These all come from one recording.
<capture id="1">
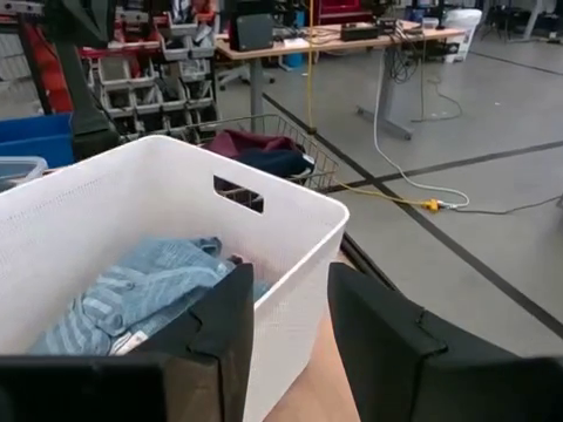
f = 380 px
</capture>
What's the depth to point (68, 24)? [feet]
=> Around 1.3 feet.
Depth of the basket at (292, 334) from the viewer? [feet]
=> That's 1.2 feet.
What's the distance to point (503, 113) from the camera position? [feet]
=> Its depth is about 12.6 feet.
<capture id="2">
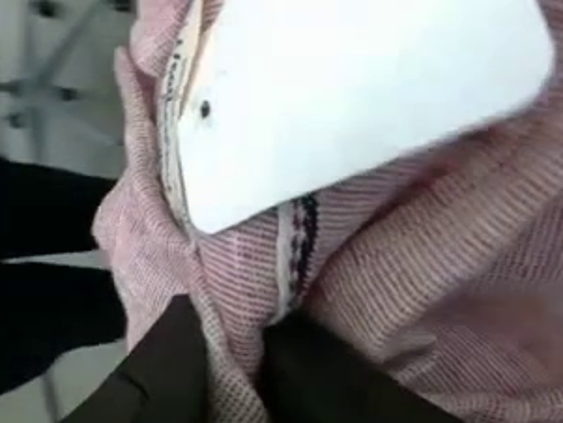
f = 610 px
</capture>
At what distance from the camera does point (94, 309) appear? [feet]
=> Approximately 2.7 feet.
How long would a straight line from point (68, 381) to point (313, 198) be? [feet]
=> Close to 6.0 feet.
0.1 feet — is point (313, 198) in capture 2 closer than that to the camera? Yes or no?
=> no
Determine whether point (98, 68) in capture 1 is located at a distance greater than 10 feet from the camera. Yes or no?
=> no
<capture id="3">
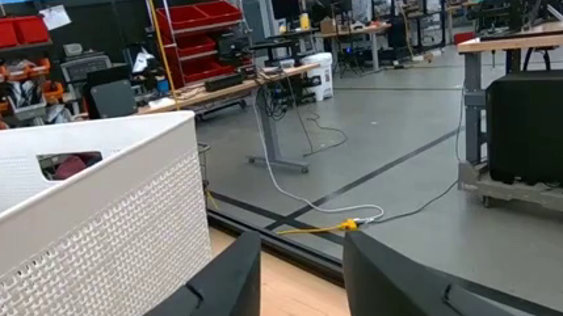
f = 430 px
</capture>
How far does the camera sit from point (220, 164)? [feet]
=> Approximately 13.2 feet.
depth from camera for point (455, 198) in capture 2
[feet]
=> It's 0.3 feet away.
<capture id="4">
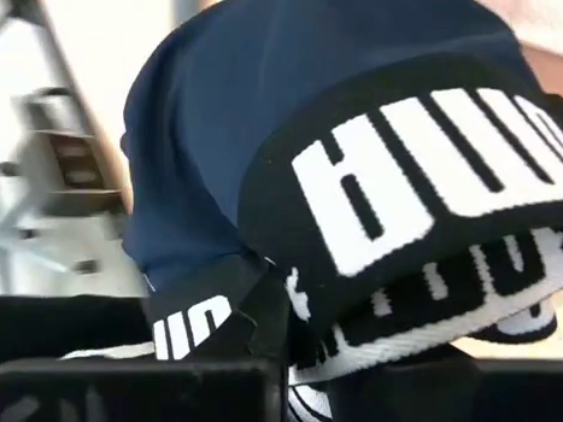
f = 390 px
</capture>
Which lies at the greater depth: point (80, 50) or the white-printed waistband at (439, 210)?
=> That would be point (80, 50).
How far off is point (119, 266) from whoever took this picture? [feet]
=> That's 4.6 feet.
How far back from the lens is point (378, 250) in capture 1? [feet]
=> It's about 6.8 feet away.
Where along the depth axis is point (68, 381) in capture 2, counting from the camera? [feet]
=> The camera is 5.6 feet from point (68, 381) in capture 2.
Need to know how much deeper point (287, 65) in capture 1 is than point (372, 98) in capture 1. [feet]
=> I'd say 3.0 feet.
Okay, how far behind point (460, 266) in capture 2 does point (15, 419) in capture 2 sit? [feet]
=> The gap is 6.0 feet.
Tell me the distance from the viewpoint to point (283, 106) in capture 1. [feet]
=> It's roughly 12.9 feet from the lens.
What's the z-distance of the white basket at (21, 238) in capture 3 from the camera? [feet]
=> Approximately 0.5 feet.
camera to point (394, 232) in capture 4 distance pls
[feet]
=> That's 0.2 feet.
